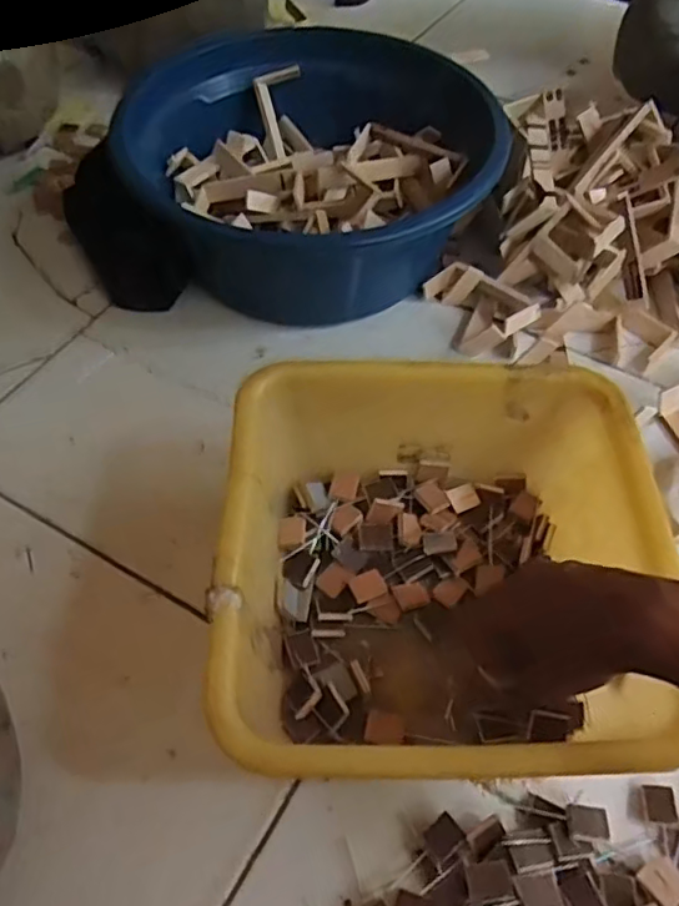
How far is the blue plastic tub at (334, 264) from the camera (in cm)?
71.5
